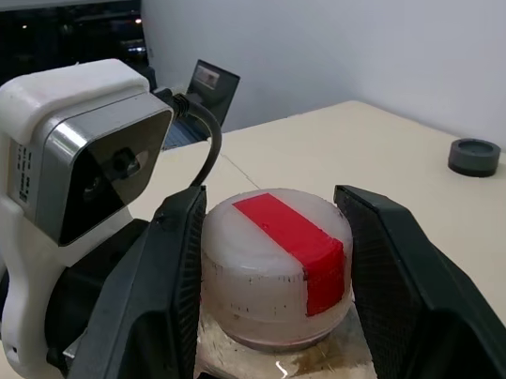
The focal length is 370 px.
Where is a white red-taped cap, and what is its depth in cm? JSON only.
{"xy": [277, 244], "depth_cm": 8.4}
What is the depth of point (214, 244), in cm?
8.8
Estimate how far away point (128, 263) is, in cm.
6.7
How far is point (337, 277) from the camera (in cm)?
8.2
